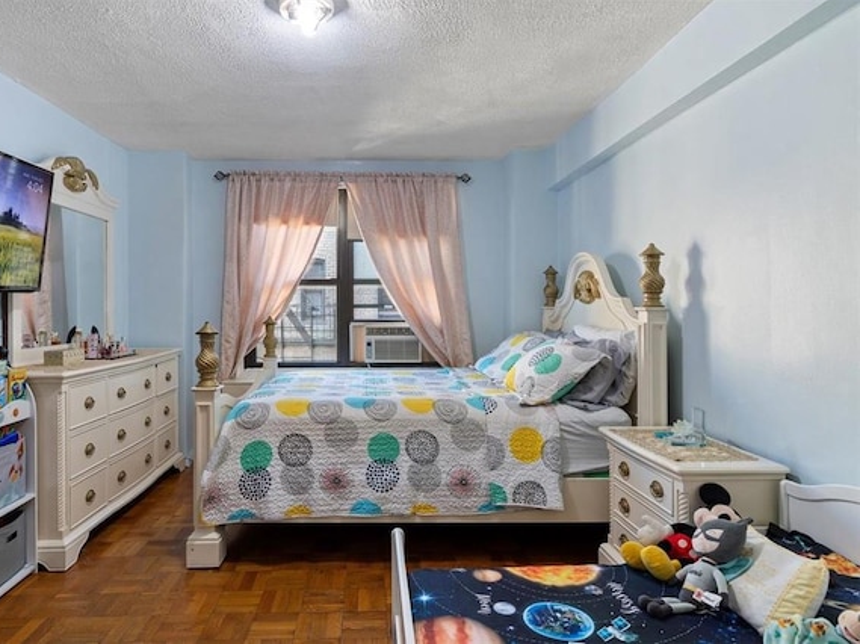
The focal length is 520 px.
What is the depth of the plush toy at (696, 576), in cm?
136.5
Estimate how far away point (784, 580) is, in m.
1.237
